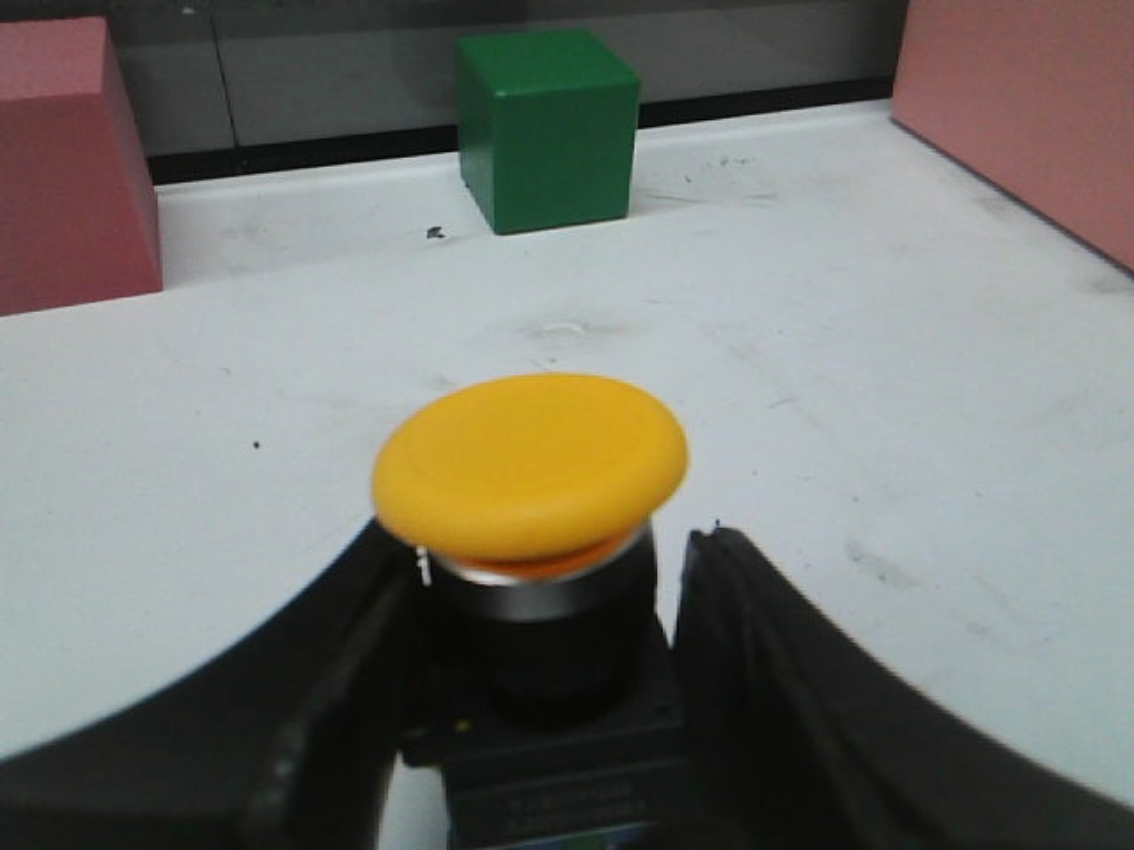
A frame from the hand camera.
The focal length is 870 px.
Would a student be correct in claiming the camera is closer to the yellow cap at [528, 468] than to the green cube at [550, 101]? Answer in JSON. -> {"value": "yes"}
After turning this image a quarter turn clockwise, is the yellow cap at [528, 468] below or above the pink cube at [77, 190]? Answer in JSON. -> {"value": "below"}
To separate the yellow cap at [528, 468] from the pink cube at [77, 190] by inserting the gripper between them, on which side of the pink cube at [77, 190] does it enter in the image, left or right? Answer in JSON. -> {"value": "right"}
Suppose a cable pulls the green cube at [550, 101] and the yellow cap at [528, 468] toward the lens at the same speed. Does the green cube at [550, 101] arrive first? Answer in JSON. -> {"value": "no"}
